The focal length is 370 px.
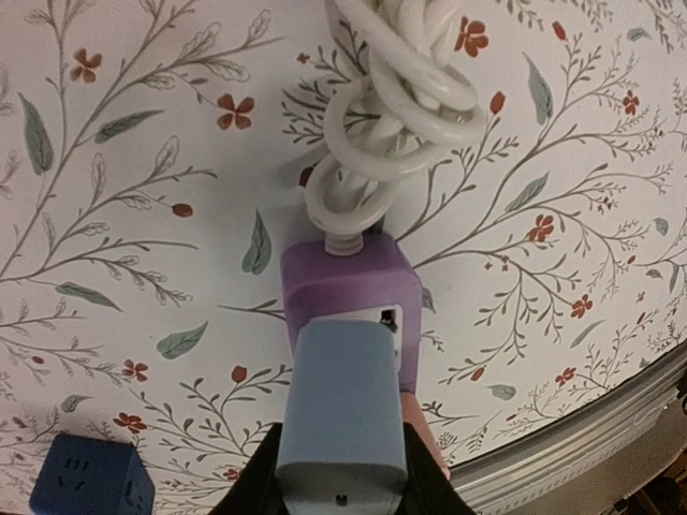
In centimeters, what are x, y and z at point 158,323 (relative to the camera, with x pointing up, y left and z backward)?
(-3.2, 8.2, -14.9)

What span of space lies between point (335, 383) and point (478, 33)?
13.3cm

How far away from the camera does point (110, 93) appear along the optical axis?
0.11 meters

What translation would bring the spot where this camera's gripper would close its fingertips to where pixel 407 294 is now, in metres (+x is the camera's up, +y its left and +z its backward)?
(0.038, -0.023, -0.033)

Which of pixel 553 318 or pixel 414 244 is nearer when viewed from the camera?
pixel 414 244

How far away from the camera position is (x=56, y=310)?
0.14m

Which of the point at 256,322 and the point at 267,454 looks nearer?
the point at 267,454

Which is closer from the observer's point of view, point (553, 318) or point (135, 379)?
point (135, 379)

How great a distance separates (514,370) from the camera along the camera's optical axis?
201mm

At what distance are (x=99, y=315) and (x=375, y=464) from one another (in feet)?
0.47

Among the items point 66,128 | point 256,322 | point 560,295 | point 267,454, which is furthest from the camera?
point 560,295

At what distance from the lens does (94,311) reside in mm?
141

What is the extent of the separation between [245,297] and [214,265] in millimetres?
19

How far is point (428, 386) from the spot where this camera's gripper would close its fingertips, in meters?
0.11

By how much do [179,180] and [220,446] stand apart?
0.515 feet

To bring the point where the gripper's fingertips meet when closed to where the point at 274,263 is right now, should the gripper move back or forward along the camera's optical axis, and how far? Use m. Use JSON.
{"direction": "forward", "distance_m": 0.053}

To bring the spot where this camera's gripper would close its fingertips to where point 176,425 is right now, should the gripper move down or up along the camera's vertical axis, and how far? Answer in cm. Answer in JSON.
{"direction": "down", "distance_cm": 4.6}

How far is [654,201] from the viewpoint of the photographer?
16.9cm

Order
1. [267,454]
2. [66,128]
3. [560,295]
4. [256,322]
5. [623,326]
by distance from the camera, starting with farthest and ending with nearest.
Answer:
[623,326] → [560,295] → [256,322] → [66,128] → [267,454]

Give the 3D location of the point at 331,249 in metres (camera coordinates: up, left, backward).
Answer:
(0.001, 0.003, -0.132)

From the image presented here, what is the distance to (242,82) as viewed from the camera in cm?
11.5

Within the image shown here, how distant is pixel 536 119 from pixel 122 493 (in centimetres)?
28.4

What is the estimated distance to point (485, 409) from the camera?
0.701ft

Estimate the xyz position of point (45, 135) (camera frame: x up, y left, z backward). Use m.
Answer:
(0.046, 0.116, -0.107)

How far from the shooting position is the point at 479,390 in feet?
0.67

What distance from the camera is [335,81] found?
0.12 meters

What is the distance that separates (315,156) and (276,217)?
0.03 metres
